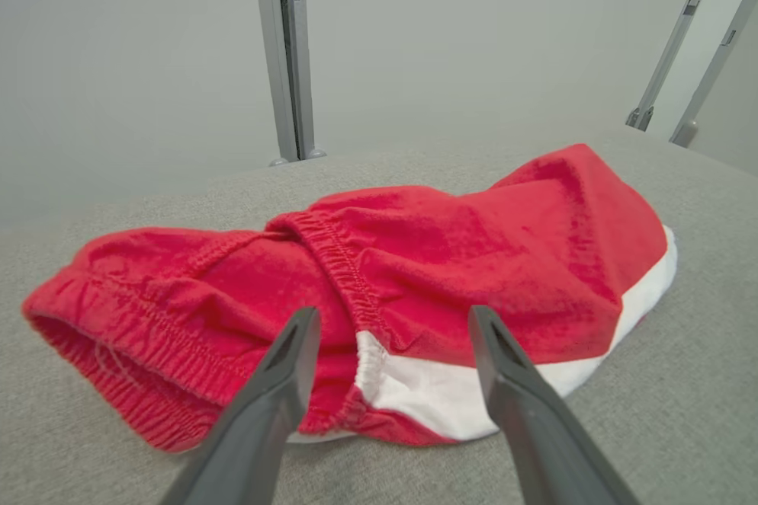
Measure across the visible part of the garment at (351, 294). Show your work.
Real span ≈ 11.1 cm
Endpoints: (333, 194), (379, 440)
Span in pixels = √((379 - 333)² + (440 - 194)²) = 250 px
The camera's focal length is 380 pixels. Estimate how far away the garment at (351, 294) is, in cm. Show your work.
Distance from the camera = focal length · real span / span in pixels = 380 · 11.1 / 250 = 16.9 cm
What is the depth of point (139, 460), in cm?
14.0
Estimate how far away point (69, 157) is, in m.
0.476
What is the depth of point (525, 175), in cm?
23.1
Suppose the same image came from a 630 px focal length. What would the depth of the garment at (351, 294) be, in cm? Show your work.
Distance from the camera = focal length · real span / span in pixels = 630 · 11.1 / 250 = 28.0 cm
